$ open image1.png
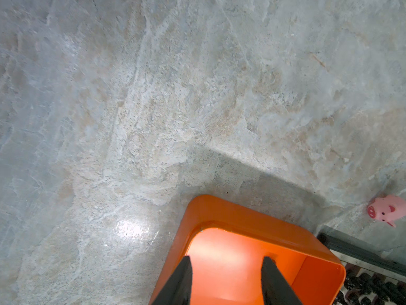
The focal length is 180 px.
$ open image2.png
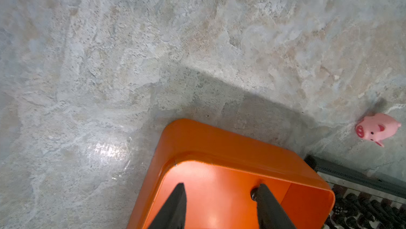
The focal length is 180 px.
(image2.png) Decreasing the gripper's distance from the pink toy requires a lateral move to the right.
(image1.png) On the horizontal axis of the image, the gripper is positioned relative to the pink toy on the left.
